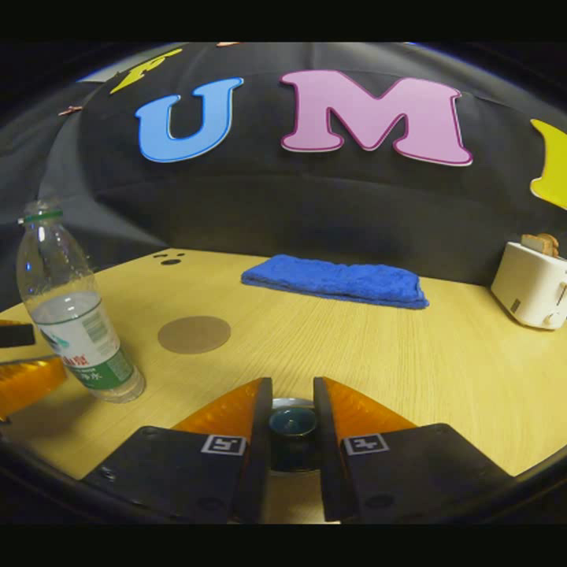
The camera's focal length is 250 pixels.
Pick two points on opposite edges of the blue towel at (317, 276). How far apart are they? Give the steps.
Physical size: about 35.4 cm
Edges: (250, 268), (422, 290)
Apparent size = sqrt((422 - 250)^2 + (290 - 268)^2) = 173 px
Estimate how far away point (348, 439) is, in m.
0.071
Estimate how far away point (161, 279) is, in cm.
52.8
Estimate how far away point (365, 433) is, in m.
0.078
